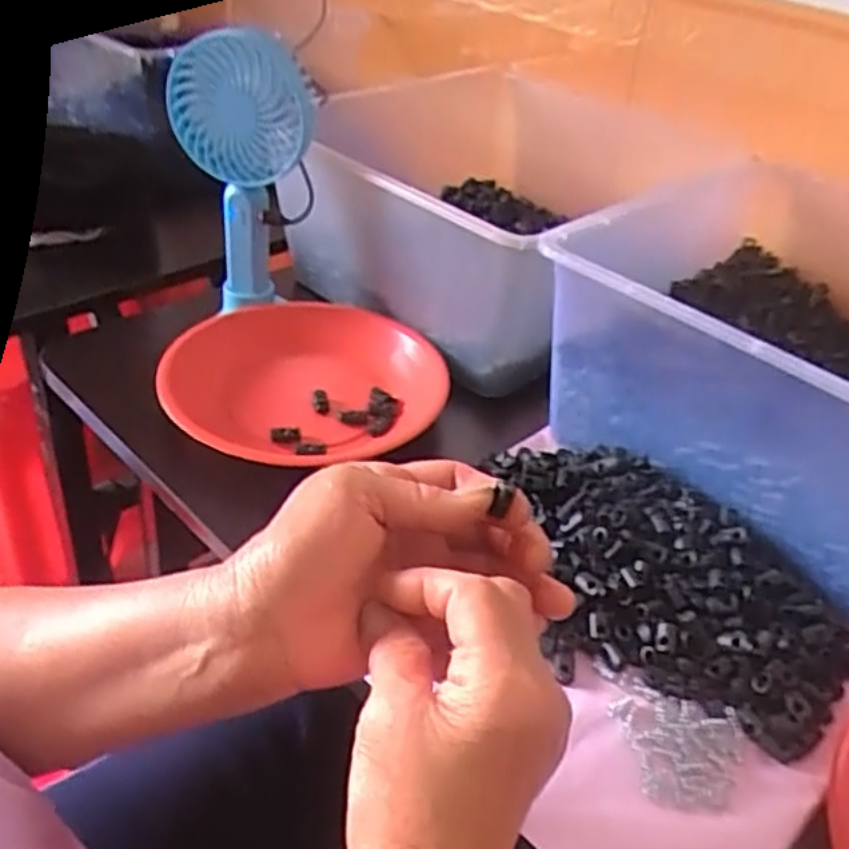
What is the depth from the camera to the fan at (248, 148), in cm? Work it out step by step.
Edge pixels: (197, 36), (273, 300)
Actual size across the line of sight: about 19.6 cm
Size in the image = sqrt((273 - 197)^2 + (300 - 36)^2) = 275 px
Focal length: about 850 px
Distance = focal length * actual size / size in the image = 850 * 19.6 / 275 = 60.6 cm
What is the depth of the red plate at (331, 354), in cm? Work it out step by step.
Edge pixels: (154, 384), (451, 384)
Actual size across the line of sight: about 21.0 cm
Size in the image = 451 - 154 = 297 px
Distance = focal length * actual size / size in the image = 850 * 21.0 / 297 = 60.1 cm
